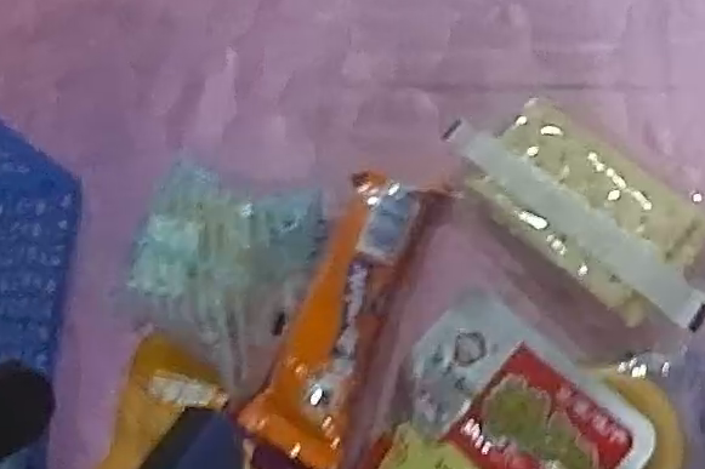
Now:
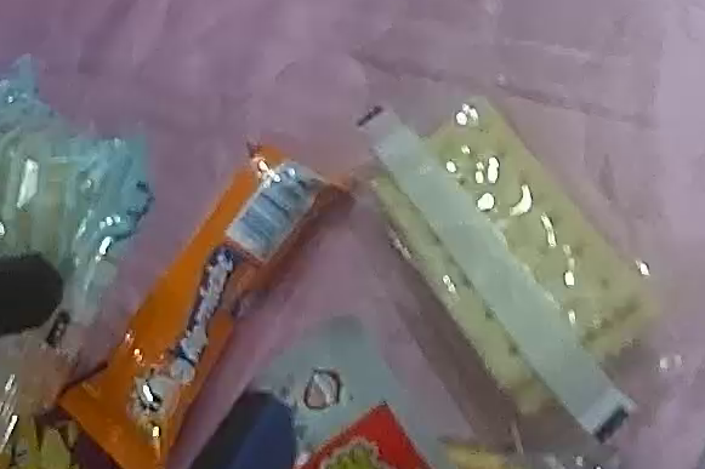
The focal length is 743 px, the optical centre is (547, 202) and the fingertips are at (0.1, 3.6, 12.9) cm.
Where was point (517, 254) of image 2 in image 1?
[598, 208]
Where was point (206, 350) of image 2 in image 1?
[360, 344]
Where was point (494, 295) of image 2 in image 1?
[589, 241]
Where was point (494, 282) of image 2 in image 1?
[587, 233]
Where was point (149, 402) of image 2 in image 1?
[320, 399]
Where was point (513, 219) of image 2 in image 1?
[589, 183]
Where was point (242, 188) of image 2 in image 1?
[358, 211]
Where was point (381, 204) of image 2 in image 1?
[479, 196]
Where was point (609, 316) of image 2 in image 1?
[680, 237]
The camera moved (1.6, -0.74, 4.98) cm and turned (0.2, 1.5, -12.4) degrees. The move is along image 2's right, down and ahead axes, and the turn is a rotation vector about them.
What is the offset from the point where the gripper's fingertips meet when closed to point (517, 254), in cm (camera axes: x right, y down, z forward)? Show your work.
In image 1: (598, 208)
Lens distortion: small
Corrected for the turn = (598, 208) rotated by (-0.2, -1.5, 12.4) degrees = (576, 219)
Parallax in x = 576 − 517 = 59 px
Pixels from centre = 576 − 547 = 29 px
Depth = (focal length × move right − pixels from centre × move ahead) ÷ parallax = (743 × 1.6 − 29 × 4.98) ÷ 59 = (1188.8 − 144.42) ÷ 59 = 1044.38 ÷ 59 = 17.7 cm
Right of the camera = (x − centre x) × depth ÷ focal length = (517 − 547) × 17.7 ÷ 743 = -0.7 cm
Down from the camera = (y − centre y) × depth ÷ focal length = (254 − 202) × 17.7 ÷ 743 = 1.2 cm
From the fingertips = (right, down, depth) − fingertips = (-0.7, 1.2, 17.7) − (0.1, 3.6, 12.9) = (-0.8, -2.4, 4.8) cm
Between the fingers? no
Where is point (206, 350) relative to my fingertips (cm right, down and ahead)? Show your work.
In image 1: (360, 344)
Lens distortion: too large to triangulate
Depth by eye ≈ 18.3 cm
Right of the camera ≈ -9.2 cm
Down from the camera ≈ 4.0 cm
From the fingertips = (right, down, depth) − fingertips = (-9.2, 4.0, 18.3) − (0.1, 3.6, 12.9) = (-9.3, 0.4, 5.4) cm
Between the fingers? no
